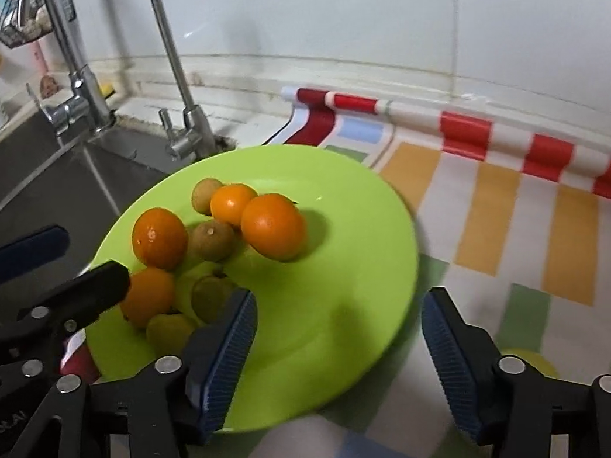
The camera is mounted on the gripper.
Operator: please estimate depth for the green plate
Report lengths in cm.
Robot: 18.9
Operator: Which lies at a shorter distance from the camera: the yellow-green fruit seen at (166, 332) or the striped cloth?
Robot: yellow-green fruit
Operator: Distance, the green plate seen at (332, 308) to the yellow-green fruit seen at (166, 332)? Report lengths in cm.
Robot: 9.0
Operator: Distance from the striped cloth seen at (582, 279) to the rounder orange seen at (273, 226)? Report lengths in cm.
Robot: 19.5
Operator: How far is the rounder orange seen at (273, 226) from me, looking through this camera? Report lengths in cm.
Robot: 20.1
Operator: What's the minimum gripper opening that fits around the rounder orange seen at (273, 226)? Report lengths in cm.
Robot: 4.2
